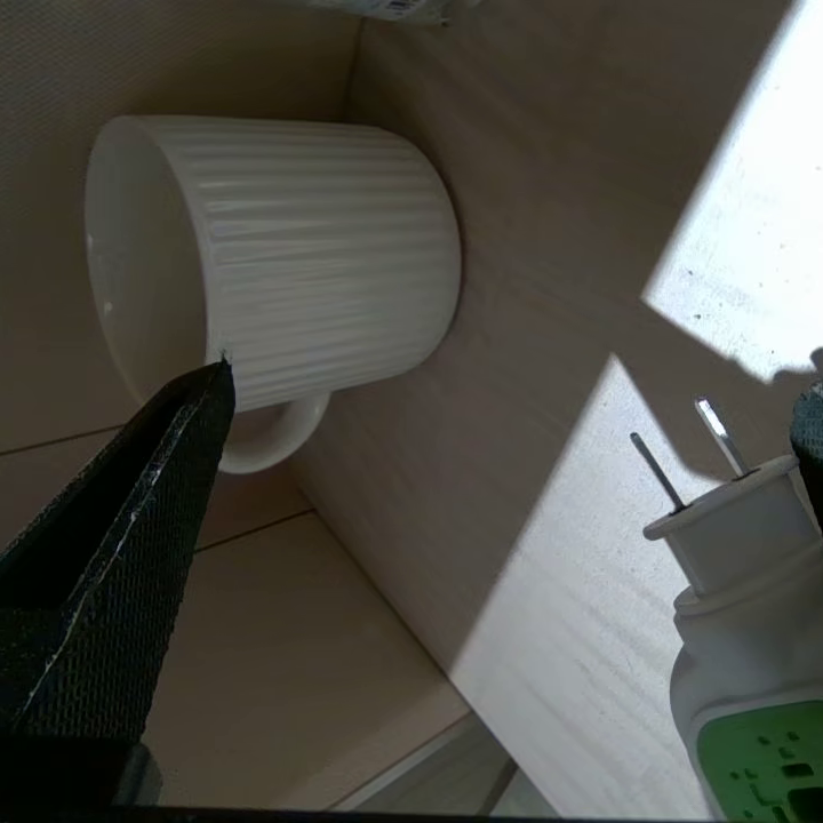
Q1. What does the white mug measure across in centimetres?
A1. roughly 12 centimeters

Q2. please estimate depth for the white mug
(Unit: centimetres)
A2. roughly 21 centimeters

